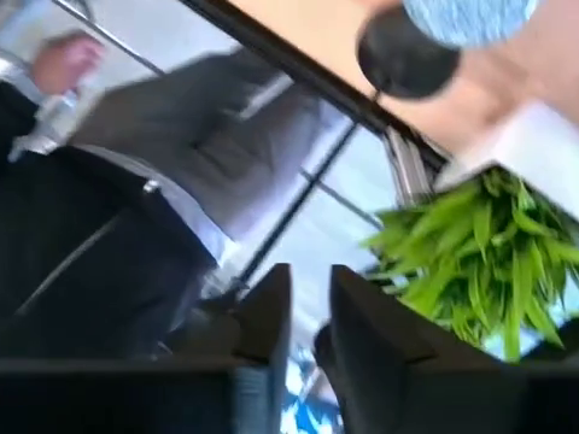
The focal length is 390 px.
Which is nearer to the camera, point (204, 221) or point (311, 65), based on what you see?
point (311, 65)

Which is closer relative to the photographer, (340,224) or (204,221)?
(204,221)

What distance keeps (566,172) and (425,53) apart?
0.356ft

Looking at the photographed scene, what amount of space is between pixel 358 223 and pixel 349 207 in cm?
11.0

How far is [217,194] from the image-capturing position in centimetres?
75.1

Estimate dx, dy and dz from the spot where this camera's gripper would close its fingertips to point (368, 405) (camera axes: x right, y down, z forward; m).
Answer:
(0.008, 0.018, -0.035)

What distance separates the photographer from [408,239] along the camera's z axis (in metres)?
0.210

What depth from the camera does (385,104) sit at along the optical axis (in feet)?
1.024

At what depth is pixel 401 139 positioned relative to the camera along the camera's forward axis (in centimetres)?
32.4

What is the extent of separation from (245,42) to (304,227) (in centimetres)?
223.7

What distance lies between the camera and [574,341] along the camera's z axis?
0.166 meters

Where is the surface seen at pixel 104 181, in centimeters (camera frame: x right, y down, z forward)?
(-33.4, -6.4, 69.1)

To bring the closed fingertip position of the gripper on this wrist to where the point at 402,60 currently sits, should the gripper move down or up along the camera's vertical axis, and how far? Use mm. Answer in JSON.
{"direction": "up", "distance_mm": 120}

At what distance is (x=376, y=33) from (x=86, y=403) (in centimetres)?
27.5

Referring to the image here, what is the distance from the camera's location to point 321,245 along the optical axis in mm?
2652

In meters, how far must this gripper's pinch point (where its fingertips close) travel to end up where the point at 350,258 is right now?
2.499

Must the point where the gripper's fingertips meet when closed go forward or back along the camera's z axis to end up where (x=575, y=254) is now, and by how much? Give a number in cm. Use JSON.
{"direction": "forward", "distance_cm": 6.0}

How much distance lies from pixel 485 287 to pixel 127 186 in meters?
0.648

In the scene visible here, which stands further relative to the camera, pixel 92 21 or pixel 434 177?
pixel 92 21

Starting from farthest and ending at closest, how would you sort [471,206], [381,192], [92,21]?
1. [92,21]
2. [381,192]
3. [471,206]

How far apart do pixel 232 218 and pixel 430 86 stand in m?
0.561

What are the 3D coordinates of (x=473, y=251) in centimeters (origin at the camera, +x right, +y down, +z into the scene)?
(8.8, 1.6, 18.9)

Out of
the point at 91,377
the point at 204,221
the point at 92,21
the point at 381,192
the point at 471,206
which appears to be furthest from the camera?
the point at 92,21

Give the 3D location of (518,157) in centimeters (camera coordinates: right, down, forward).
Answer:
(11.9, -3.1, 20.6)

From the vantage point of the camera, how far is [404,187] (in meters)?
0.318

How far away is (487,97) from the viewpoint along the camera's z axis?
0.257 m

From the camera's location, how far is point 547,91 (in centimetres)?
23.3
